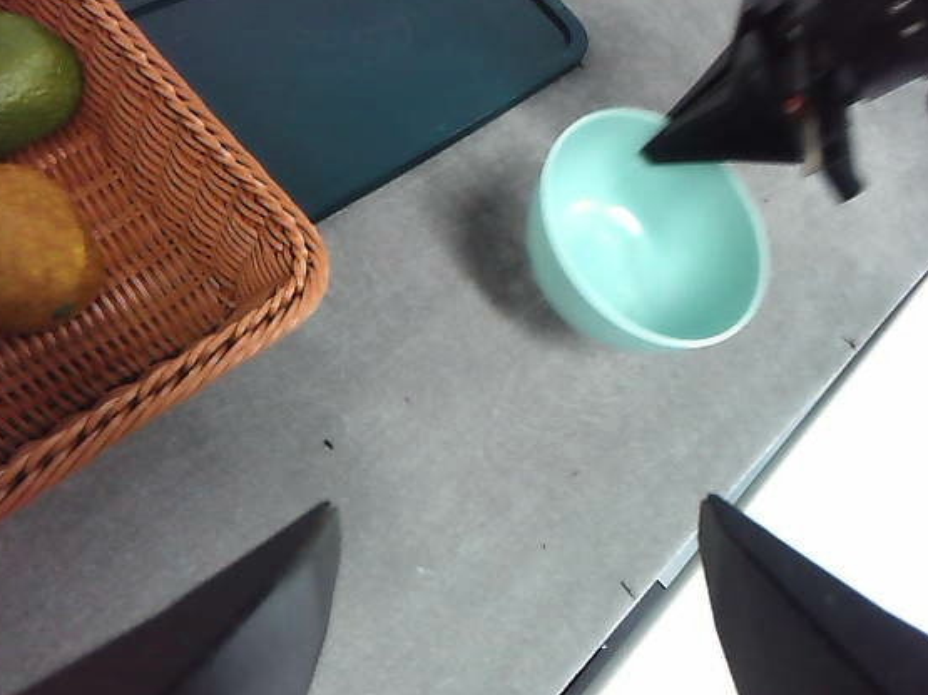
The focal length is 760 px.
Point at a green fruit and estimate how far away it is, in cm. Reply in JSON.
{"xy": [17, 77], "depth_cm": 31.9}
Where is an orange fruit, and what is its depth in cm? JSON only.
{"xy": [25, 244], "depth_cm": 29.5}
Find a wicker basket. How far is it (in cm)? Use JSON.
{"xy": [178, 321], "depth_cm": 34.9}
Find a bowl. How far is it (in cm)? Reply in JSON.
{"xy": [647, 229], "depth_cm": 43.0}
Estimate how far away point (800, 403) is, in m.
0.44
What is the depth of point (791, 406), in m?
0.44
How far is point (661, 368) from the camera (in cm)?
42.5
